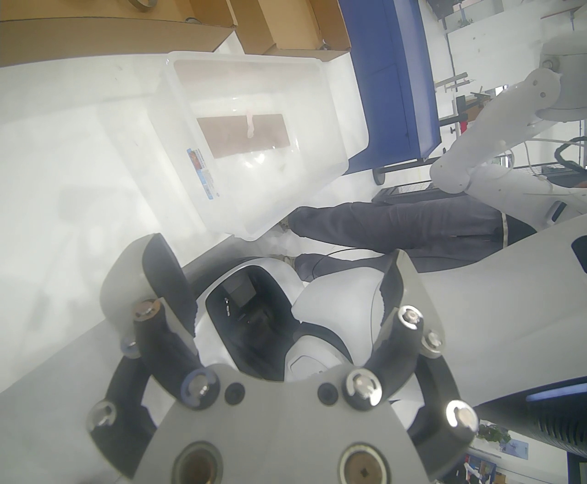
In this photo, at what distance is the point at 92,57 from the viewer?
0.22 meters

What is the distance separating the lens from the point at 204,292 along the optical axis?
74.2cm

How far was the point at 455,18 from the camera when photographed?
14.771 ft

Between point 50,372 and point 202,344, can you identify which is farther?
point 202,344

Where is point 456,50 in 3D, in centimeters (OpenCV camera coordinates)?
(427.7, -476.1, 494.4)

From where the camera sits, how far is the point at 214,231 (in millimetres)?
316

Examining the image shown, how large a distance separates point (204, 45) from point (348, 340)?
510 mm

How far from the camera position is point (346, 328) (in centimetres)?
38.6

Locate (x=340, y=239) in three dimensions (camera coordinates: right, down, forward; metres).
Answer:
(0.236, -0.009, 0.942)

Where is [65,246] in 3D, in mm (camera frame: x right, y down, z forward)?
(-219, 4, 207)

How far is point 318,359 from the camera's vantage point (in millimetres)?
409

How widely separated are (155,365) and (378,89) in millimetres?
946

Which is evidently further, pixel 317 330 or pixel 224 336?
pixel 224 336

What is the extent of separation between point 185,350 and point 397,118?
0.92m

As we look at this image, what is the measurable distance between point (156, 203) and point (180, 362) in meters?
0.25

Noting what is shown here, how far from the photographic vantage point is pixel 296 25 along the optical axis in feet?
1.54

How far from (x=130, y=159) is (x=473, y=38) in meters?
8.08

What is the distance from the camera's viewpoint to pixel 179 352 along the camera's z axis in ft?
0.22

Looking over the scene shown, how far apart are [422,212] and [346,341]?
0.55 meters

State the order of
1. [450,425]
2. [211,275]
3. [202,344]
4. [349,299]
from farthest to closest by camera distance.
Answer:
[211,275], [202,344], [349,299], [450,425]

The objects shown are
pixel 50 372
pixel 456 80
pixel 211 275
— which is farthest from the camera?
pixel 456 80

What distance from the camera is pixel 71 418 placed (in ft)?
0.66

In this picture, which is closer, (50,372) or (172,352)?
(172,352)
